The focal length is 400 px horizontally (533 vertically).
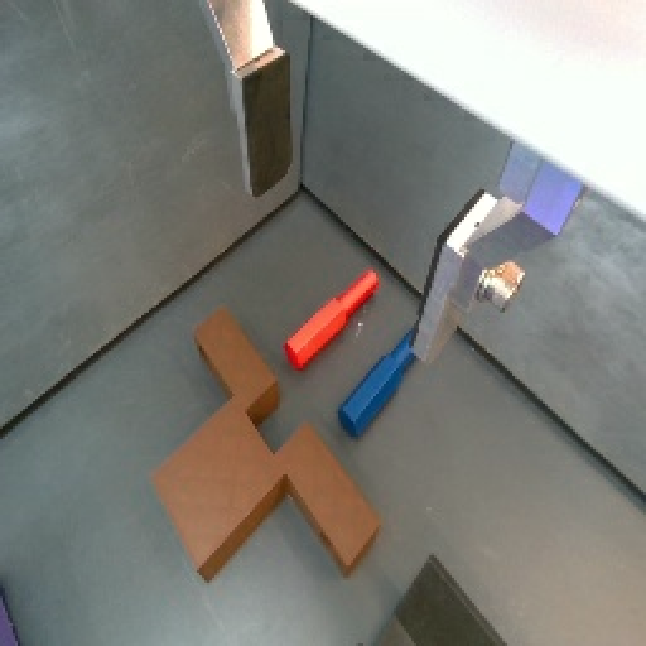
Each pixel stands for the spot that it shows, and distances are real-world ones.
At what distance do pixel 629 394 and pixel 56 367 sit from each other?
0.44m

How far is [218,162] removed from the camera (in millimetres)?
384

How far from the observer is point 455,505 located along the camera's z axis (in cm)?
28.6

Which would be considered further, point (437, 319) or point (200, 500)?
point (200, 500)

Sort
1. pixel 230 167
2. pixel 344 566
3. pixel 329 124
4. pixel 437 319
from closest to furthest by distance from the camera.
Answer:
pixel 437 319 → pixel 344 566 → pixel 230 167 → pixel 329 124

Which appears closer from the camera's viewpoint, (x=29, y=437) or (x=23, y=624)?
(x=23, y=624)

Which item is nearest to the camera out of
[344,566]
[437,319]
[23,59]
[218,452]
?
[437,319]

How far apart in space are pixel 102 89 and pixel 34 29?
0.168ft

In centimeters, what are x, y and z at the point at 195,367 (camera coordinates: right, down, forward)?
(-10.3, 2.7, 33.8)

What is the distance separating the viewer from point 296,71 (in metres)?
0.42

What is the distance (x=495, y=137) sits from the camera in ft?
1.11

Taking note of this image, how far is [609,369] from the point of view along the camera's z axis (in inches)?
11.57

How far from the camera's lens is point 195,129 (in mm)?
371

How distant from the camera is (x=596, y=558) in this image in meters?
0.27

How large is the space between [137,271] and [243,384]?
137 millimetres

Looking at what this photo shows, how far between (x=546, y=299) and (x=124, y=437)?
0.35m

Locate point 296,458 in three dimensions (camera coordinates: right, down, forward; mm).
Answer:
(-13, 68, 271)

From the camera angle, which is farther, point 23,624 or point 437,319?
point 23,624

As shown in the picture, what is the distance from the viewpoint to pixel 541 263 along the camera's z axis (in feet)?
1.04

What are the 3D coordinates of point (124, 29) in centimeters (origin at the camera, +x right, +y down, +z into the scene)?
(-16.3, -19.1, 33.4)

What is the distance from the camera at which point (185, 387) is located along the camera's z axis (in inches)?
12.99

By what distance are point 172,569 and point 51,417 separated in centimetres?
14.4

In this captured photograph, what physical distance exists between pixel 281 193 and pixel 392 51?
359 mm
